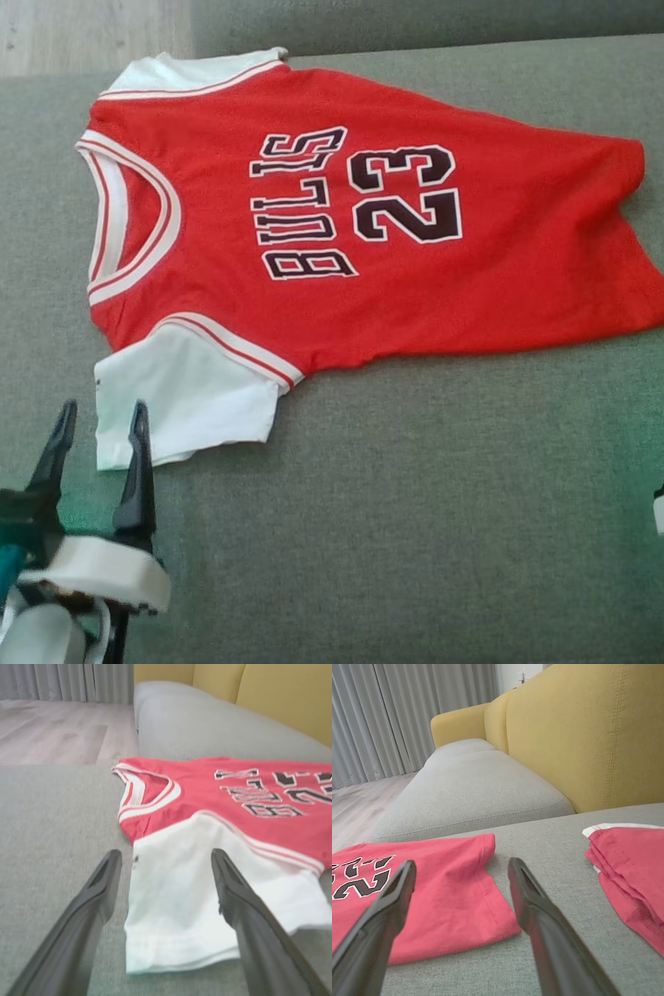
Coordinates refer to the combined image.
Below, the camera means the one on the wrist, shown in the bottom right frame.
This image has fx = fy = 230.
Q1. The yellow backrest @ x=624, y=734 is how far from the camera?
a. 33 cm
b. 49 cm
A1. b. 49 cm

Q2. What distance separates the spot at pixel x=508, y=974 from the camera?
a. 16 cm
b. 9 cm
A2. a. 16 cm

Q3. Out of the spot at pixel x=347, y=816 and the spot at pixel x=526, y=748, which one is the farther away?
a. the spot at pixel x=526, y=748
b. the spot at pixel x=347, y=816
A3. b. the spot at pixel x=347, y=816

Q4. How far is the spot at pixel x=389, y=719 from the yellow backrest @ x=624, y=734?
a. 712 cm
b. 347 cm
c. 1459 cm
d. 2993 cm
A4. b. 347 cm

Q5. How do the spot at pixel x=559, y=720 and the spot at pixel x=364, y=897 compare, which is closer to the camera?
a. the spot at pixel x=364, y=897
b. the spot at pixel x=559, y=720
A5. a. the spot at pixel x=364, y=897

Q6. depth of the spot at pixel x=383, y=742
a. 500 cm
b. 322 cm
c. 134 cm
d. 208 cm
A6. b. 322 cm

